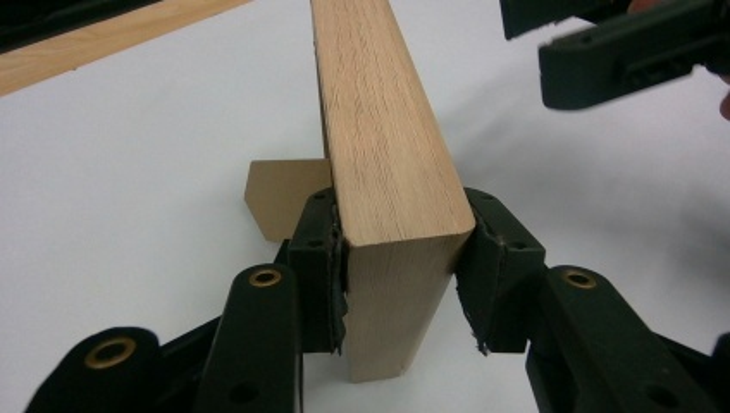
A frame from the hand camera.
Input: From the camera's point of view, is the point at (577, 191) more than 300 millimetres away?
Output: No.
Input: Estimate the camera's range to the point at (482, 90). A rough figure will do. Reply in plain English.
Output: The photo places the point at (482, 90) at a depth of 313 millimetres.
Input: How far is the point at (360, 24) from me, looking through this camera? A rough figure will do. Reply in plain English.
Output: The estimated depth of the point at (360, 24) from the camera is 110 millimetres.
